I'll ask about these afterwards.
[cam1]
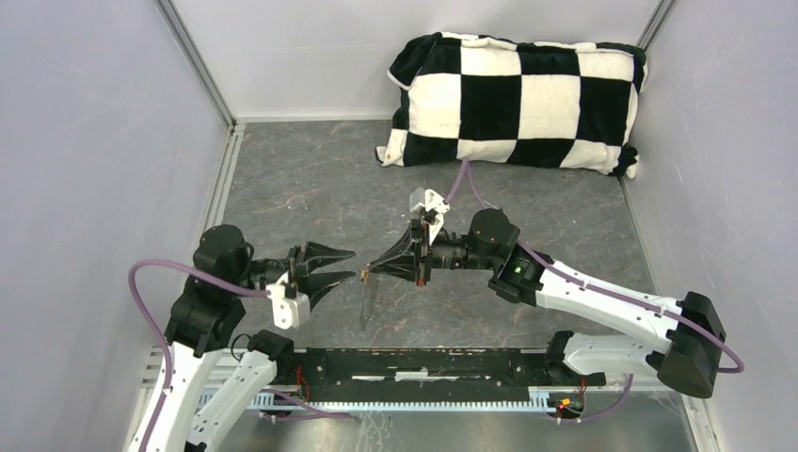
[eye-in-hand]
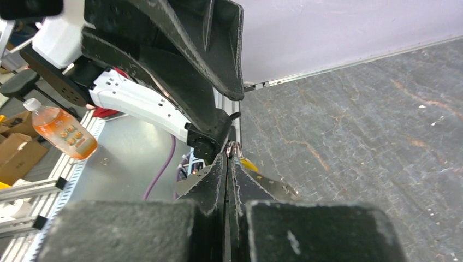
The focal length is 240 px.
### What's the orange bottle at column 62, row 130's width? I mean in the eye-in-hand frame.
I'd put it at 8.6 centimetres.

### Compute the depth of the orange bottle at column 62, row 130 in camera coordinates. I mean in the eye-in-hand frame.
Around 60.4 centimetres.

